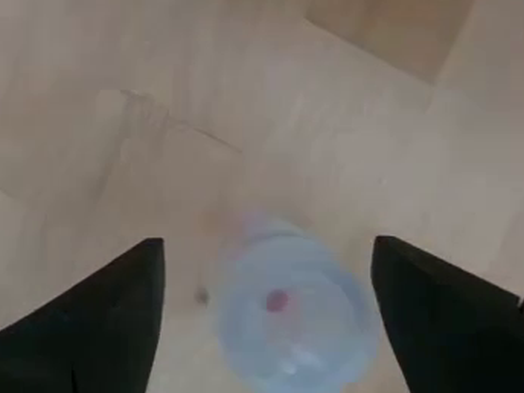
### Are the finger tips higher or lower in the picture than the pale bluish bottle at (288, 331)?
Higher.

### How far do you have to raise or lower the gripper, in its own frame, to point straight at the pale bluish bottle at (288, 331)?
Down by 1.7 inches.

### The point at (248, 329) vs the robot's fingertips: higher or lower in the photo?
Lower.

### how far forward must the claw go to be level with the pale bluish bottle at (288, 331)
1.1 inches.

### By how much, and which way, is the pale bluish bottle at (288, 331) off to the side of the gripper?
Right by 0.4 inches.

